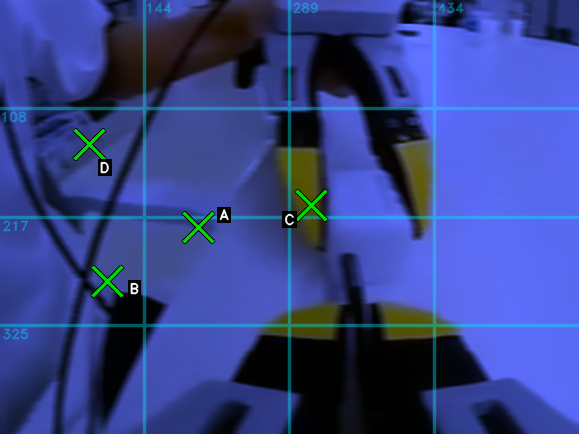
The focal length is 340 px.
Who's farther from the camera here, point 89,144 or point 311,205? Point 89,144
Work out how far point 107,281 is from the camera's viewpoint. 0.338 meters
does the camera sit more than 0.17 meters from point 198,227 Yes
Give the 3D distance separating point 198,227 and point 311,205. 0.244 meters
